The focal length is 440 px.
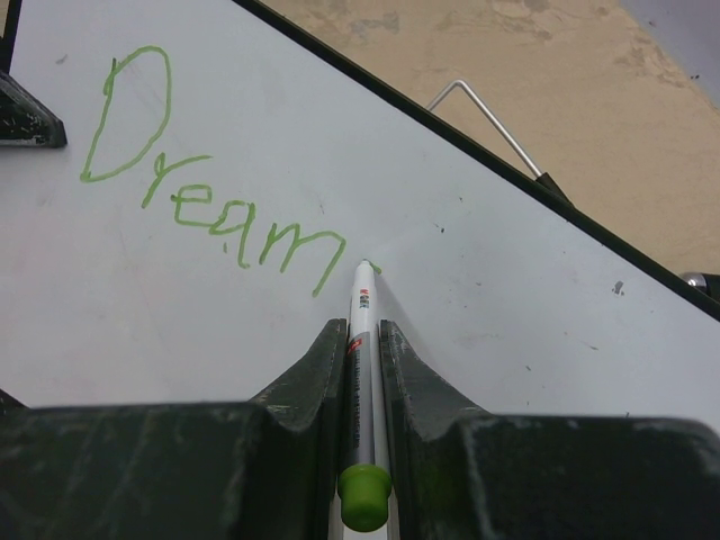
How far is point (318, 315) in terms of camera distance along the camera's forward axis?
215mm

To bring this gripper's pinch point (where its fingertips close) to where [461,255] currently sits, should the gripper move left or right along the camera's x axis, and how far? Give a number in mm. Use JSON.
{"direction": "right", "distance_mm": 41}

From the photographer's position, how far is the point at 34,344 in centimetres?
26.7

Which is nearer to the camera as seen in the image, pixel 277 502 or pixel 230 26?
pixel 277 502

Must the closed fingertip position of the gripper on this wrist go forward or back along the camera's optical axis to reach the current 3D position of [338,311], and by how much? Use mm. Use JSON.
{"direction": "forward", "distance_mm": 62}

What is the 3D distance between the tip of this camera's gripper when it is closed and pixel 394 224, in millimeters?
61

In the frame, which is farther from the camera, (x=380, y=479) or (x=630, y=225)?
(x=630, y=225)

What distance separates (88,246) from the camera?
0.236m

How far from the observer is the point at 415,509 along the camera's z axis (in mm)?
61

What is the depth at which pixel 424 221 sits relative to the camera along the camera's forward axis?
7.48 inches

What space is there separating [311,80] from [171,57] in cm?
6.6

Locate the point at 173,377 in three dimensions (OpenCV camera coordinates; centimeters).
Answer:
(-11.0, 5.6, 24.7)

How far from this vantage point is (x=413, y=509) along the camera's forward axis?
6.3 centimetres

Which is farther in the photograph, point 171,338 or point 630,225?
point 630,225

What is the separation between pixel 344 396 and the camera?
0.338 ft

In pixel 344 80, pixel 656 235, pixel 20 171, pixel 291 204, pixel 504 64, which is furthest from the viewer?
pixel 504 64

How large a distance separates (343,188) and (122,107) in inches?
4.47

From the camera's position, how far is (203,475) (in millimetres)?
31

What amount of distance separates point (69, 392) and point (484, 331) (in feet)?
0.830

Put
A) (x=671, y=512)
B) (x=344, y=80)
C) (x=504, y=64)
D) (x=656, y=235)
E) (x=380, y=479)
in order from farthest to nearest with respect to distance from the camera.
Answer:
(x=504, y=64) > (x=656, y=235) > (x=344, y=80) > (x=380, y=479) > (x=671, y=512)

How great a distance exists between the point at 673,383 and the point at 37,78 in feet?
1.063

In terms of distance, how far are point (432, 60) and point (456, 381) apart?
1.236ft

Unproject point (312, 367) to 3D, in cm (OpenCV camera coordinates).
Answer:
(-1.3, 2.0, 10.0)

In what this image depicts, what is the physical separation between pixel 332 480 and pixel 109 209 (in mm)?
207

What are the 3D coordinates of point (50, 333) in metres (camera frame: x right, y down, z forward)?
(-0.190, 0.034, 0.261)

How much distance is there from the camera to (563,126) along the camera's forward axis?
1.435ft

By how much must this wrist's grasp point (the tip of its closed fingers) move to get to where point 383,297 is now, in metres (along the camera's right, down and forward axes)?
(0.008, -0.009, 0.055)
